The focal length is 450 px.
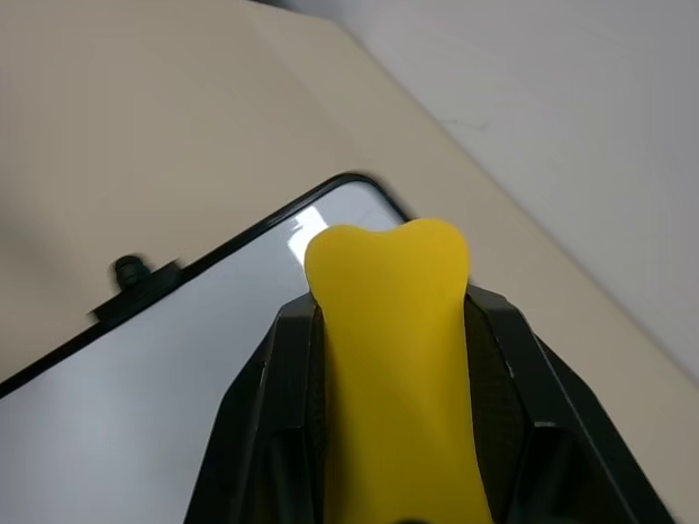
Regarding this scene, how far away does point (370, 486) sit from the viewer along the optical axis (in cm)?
7.6

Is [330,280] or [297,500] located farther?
[330,280]

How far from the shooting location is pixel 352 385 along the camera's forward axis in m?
0.082

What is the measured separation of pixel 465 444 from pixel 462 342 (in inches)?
0.71

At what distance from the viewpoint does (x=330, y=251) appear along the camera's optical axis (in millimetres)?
92

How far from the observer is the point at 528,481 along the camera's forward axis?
0.064 meters

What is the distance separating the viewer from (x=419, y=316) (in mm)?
85

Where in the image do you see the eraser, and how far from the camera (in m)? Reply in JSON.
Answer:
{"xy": [395, 367], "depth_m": 0.082}

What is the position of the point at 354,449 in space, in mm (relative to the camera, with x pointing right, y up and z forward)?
(1, -33, 78)

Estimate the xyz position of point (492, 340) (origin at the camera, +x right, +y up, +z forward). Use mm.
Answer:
(24, -13, 73)

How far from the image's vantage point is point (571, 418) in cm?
6.1

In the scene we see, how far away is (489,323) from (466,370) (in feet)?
0.037

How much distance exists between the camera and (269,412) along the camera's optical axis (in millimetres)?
62

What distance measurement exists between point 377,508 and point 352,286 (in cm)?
4.0

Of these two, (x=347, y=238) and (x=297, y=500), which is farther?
(x=347, y=238)

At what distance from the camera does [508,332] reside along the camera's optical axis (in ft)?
0.243
